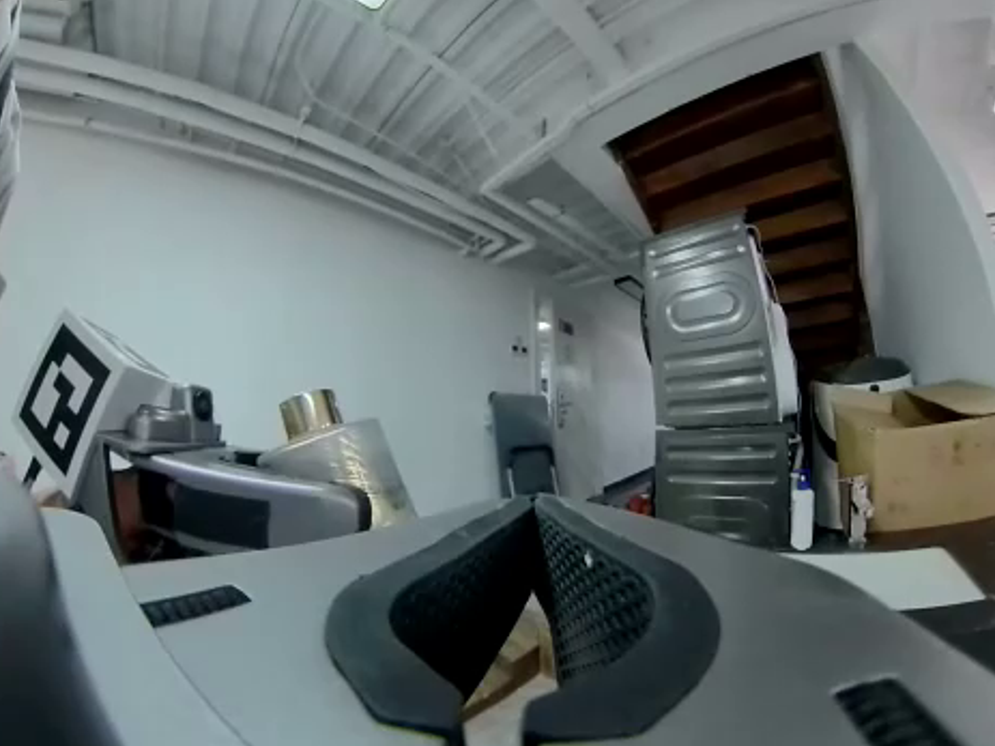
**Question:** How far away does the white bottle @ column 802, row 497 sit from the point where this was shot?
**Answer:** Approx. 597 mm.

